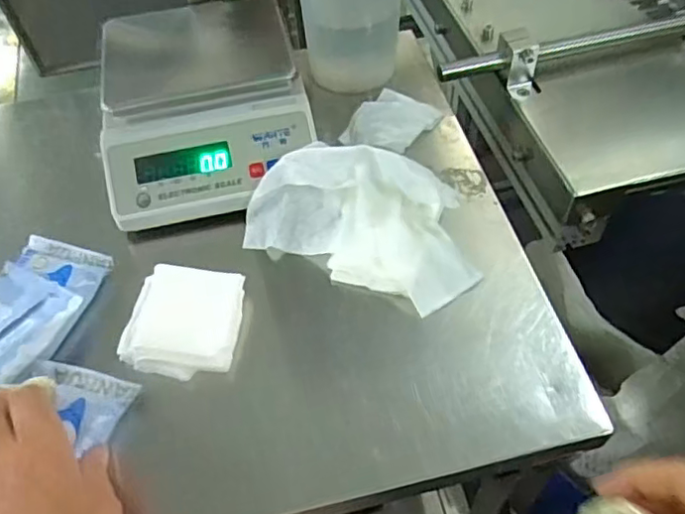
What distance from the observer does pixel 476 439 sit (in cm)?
42.2

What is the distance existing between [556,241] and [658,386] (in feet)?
0.67

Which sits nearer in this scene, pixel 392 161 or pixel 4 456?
pixel 4 456

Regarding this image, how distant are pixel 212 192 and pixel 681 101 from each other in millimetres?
556

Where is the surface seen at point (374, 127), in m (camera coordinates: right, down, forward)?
(0.031, -0.125, 0.587)

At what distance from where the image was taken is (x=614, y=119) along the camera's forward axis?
0.75 m

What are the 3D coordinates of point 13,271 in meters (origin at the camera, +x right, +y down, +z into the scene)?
(-0.267, 0.012, 0.493)

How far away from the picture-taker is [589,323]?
0.87 m

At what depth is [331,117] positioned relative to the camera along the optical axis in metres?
0.68

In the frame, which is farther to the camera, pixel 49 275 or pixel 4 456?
pixel 49 275

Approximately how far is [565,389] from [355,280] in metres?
0.18

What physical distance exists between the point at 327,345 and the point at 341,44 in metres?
0.32

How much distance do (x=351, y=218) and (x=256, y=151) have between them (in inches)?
4.27

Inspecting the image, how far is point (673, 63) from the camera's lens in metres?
0.69

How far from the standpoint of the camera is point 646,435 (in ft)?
2.22

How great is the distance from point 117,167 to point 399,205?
9.54 inches

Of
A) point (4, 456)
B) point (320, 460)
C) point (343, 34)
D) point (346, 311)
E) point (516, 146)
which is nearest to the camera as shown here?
point (4, 456)

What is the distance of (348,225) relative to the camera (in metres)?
0.51

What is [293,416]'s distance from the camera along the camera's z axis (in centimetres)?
44.3

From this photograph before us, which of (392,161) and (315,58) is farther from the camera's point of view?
(315,58)

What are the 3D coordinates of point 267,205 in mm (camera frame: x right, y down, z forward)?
(-65, -44, 527)

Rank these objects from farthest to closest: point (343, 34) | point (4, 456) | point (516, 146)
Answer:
point (516, 146)
point (343, 34)
point (4, 456)

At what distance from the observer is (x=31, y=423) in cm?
36.6
